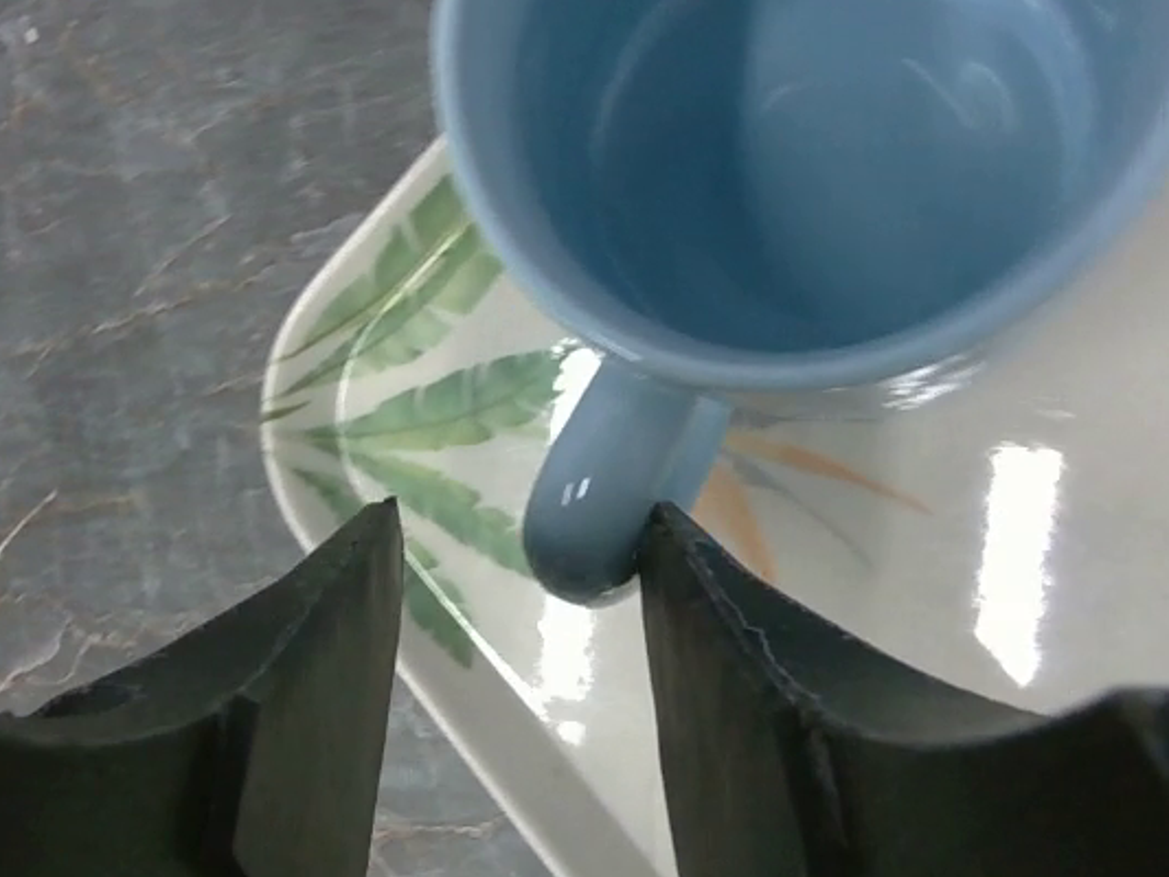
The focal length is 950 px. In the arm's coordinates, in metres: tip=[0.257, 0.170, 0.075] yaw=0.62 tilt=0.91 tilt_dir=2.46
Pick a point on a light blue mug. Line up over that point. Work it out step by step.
Light blue mug: pixel (821, 101)
Going straight down, the gripper lands at: (518, 519)
Offset right in the image ≈ 0.044 m
Offset up in the image ≈ 0.078 m
Image right, in the arm's axes = (cos(yaw), sin(yaw)) = (cos(0.62), sin(0.62)) = (0.814, 0.581)
Image up, in the arm's axes = (-sin(yaw), cos(yaw)) = (-0.581, 0.814)
Move = offset right * image right + offset up * image up = 0.044 * (0.814, 0.581) + 0.078 * (-0.581, 0.814) = (-0.010, 0.089) m
New position = tip + move = (0.257, 0.170) + (-0.010, 0.089) = (0.247, 0.259) m
Distance to move = sqrt((-0.010)^2 + 0.089^2) = 0.090 m
Already lined up (within 0.02 m)? 0.090 >= 0.02, so no
